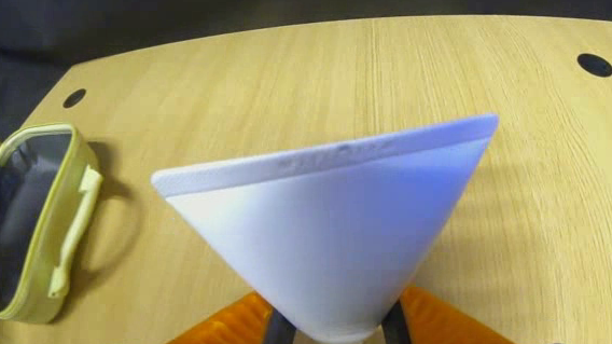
Quick one: how much further out is the point at (198, 67) than the point at (462, 321) in mm? Leave out the unit.
=> 397
What is the depth value of the light wooden desk at (556, 188) in mm? Leave out the unit.
=> 260
Which of the two, the point at (147, 64) or the point at (406, 339), is further from the camera?
=> point at (147, 64)
Estimate the distance from the camera to the point at (119, 271). [mm] Leave out the unit.
=> 315
How far is the point at (432, 98) from where the picture was taken in mm? Leave out the unit.
=> 363
